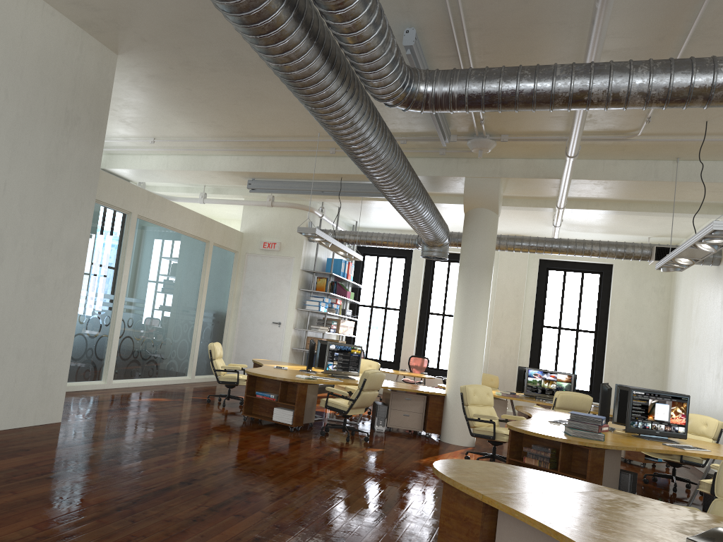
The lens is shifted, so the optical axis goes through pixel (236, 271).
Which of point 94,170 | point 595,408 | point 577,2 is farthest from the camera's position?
point 595,408

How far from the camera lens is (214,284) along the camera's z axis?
13.9 m

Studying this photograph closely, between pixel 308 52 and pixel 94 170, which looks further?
pixel 94 170

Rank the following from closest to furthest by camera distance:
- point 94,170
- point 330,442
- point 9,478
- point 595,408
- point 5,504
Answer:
1. point 5,504
2. point 9,478
3. point 94,170
4. point 330,442
5. point 595,408

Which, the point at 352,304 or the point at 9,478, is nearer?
the point at 9,478

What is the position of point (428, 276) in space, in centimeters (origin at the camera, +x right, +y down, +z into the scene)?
(514, 14, 1673)

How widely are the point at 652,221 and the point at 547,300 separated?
10.4m

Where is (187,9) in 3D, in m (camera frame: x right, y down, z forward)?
(-0.49, -2.60, 6.23)

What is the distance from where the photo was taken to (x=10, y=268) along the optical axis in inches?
251

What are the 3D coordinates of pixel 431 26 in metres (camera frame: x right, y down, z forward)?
(1.84, -2.31, 5.91)

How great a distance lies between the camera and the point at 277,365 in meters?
11.2

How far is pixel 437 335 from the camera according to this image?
74.0ft

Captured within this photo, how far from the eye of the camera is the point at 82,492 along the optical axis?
477 centimetres

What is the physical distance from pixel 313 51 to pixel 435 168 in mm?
6082

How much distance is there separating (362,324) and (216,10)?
58.7 feet

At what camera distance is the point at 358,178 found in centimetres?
1078

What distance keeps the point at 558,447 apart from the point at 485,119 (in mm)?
4101

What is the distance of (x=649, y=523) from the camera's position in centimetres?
308

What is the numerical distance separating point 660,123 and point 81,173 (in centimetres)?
686

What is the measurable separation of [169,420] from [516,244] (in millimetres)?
7614

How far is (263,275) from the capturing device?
47.8 feet

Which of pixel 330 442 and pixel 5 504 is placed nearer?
pixel 5 504

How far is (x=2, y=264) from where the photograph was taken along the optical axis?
627 centimetres
